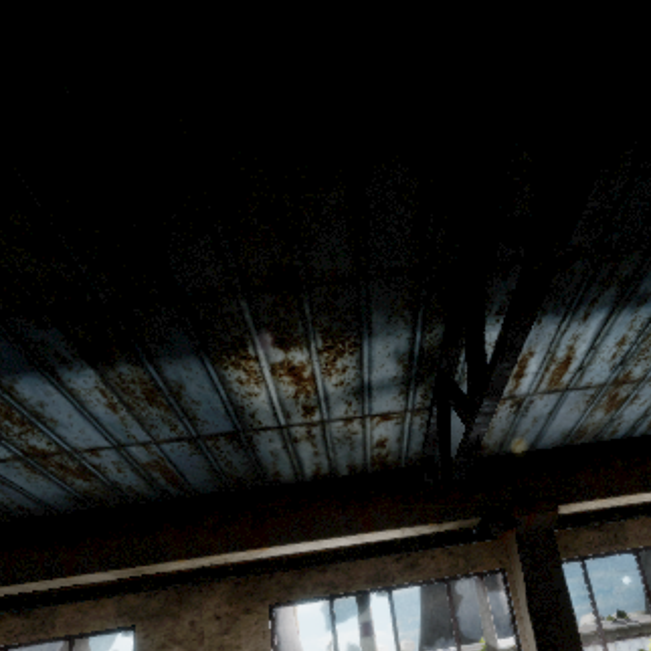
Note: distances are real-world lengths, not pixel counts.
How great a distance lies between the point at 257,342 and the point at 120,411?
84.0 inches

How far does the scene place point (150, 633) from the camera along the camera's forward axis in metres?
9.62

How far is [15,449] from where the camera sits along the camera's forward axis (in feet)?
27.8

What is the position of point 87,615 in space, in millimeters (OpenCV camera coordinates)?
(-3541, 4410, 9829)

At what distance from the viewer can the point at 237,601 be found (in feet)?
32.0

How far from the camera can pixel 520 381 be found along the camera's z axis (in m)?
8.25

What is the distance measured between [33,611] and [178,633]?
222cm

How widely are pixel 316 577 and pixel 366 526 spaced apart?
3173 millimetres

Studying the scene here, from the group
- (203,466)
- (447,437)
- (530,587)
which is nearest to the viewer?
(530,587)

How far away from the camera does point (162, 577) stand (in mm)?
9938

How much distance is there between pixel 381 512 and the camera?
23.8 ft

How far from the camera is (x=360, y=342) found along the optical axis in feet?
23.1

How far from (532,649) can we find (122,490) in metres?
6.46

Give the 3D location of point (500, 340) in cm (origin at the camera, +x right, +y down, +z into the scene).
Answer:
(129, 12, 464)

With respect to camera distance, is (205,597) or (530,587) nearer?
(530,587)

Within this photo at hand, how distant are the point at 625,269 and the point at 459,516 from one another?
3.26 metres

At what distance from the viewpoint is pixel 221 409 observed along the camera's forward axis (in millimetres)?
8085

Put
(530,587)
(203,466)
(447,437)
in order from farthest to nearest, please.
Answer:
(203,466), (447,437), (530,587)

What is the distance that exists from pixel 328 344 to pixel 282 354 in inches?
20.4

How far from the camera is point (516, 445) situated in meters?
10.3

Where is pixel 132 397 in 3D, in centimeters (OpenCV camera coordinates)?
(-214, 86, 761)
